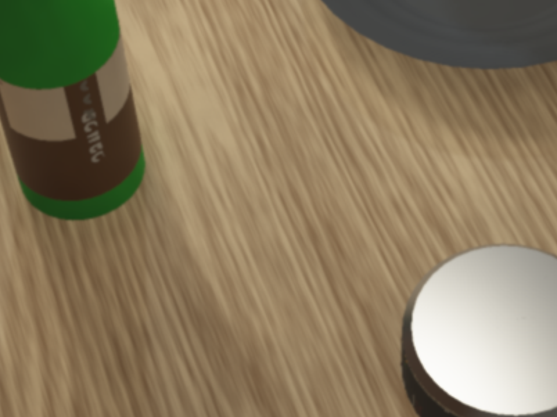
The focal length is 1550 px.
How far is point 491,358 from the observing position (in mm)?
605

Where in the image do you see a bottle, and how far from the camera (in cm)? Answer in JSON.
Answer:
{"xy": [57, 67], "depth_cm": 61.2}

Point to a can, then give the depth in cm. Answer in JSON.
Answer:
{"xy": [507, 351], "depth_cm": 60.6}

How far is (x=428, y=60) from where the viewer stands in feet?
2.349

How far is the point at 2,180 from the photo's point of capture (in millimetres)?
710

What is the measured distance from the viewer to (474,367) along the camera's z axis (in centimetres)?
60.2

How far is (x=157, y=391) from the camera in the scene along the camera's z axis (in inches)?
25.34

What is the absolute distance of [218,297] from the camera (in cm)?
66.9
